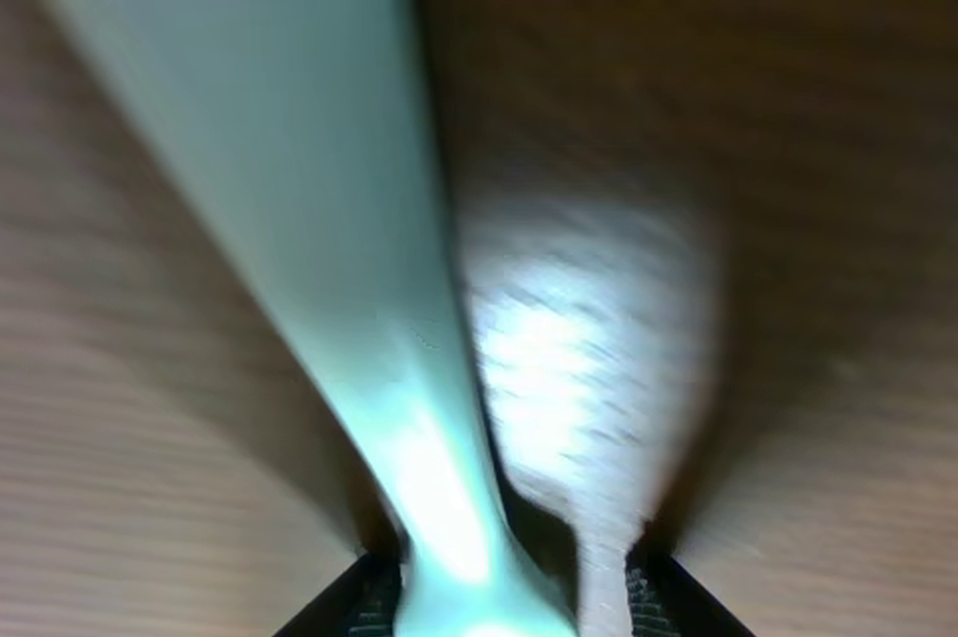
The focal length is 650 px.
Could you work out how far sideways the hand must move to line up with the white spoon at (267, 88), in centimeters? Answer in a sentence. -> The left/right displacement of the white spoon at (267, 88) relative to the tool tip is 1.6 centimeters left.
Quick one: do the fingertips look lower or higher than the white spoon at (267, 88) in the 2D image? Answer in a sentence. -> In the 2D image, the fingertips appear lower than the white spoon at (267, 88).
